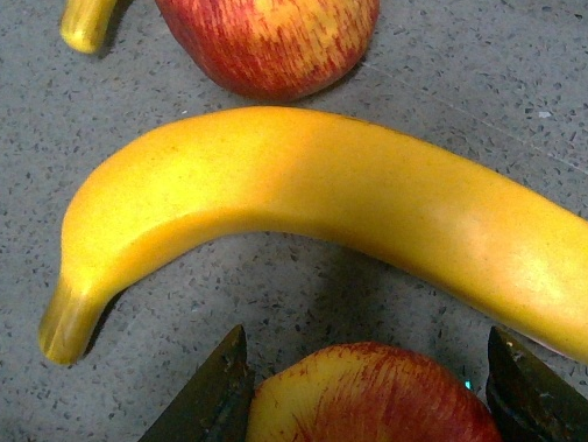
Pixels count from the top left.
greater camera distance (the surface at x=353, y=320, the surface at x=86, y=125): surface at x=86, y=125
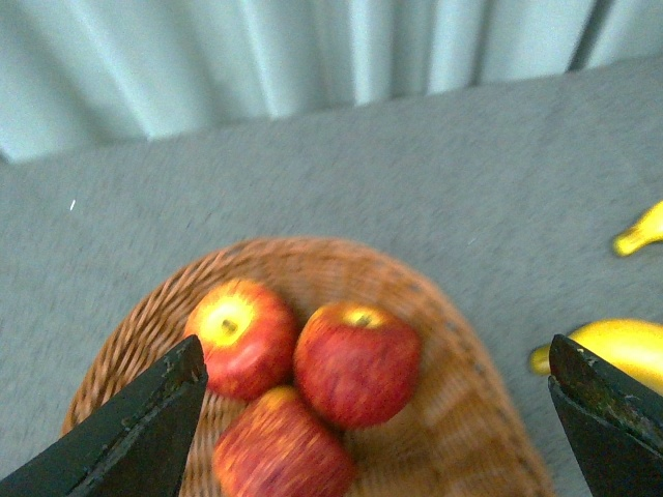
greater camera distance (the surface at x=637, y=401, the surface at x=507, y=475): surface at x=507, y=475
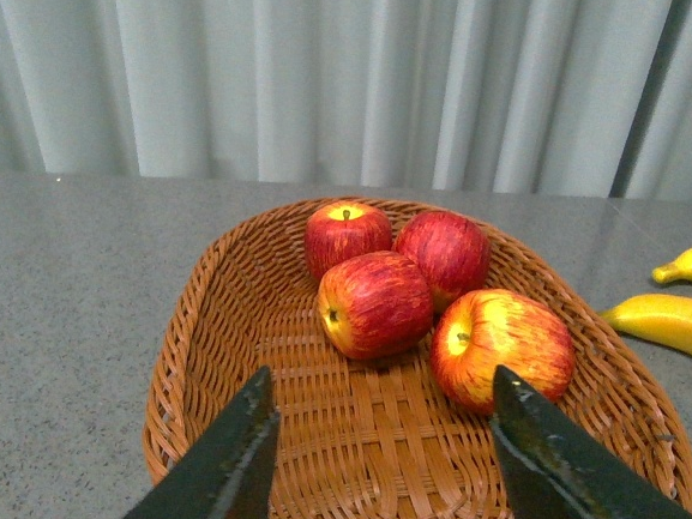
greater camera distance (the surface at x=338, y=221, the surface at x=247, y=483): surface at x=338, y=221
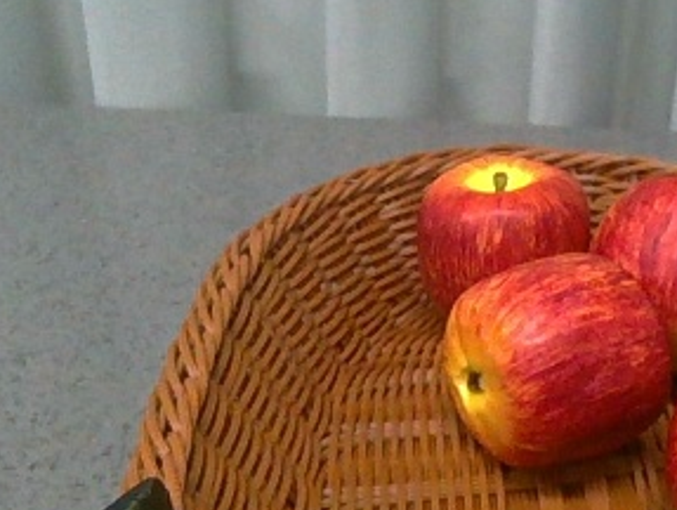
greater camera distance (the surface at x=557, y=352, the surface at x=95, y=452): surface at x=95, y=452
